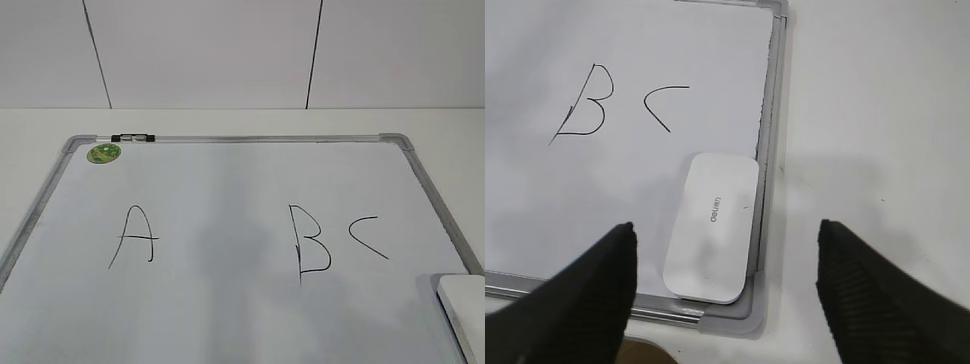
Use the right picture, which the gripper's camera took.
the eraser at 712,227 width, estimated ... 61 millimeters
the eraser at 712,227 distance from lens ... 295 millimeters
